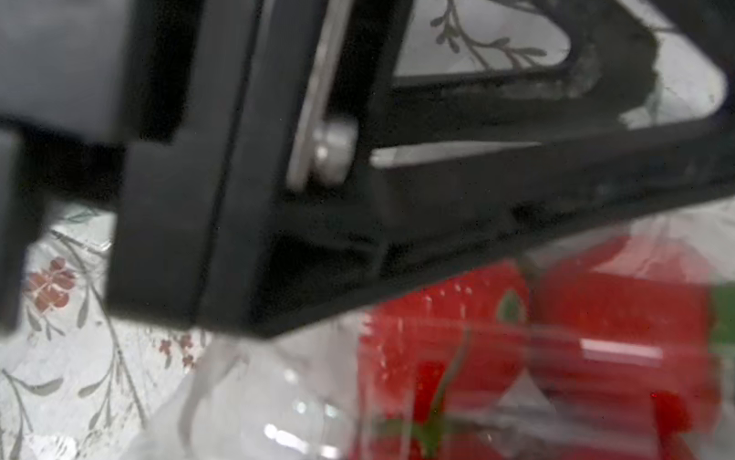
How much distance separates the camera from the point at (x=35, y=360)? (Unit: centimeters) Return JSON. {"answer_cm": 18.2}
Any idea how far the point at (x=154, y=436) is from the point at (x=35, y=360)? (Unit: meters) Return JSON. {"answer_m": 0.044}
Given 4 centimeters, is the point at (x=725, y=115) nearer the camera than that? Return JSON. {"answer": false}
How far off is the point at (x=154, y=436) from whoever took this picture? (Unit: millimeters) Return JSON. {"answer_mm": 173}
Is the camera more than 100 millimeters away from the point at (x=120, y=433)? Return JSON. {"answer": true}
